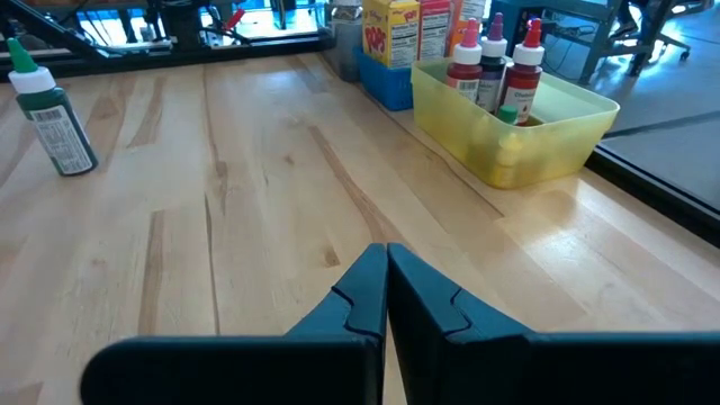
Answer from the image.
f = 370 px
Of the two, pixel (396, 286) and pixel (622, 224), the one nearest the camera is pixel (396, 286).
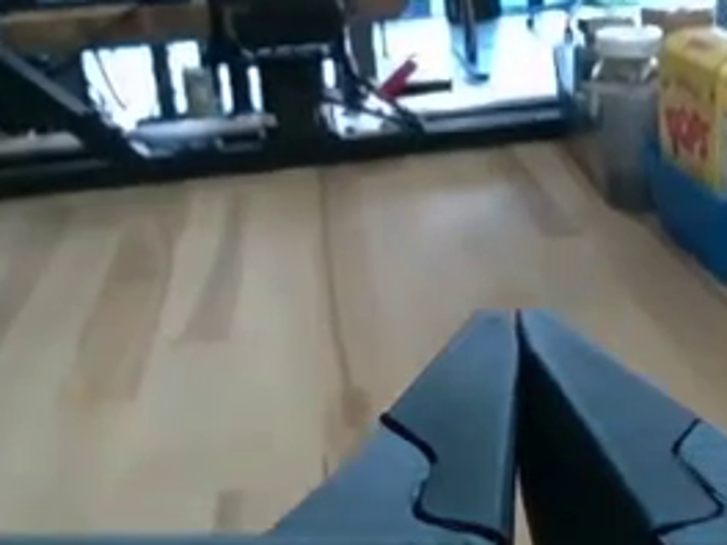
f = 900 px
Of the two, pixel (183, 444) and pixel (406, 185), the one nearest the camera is pixel (183, 444).
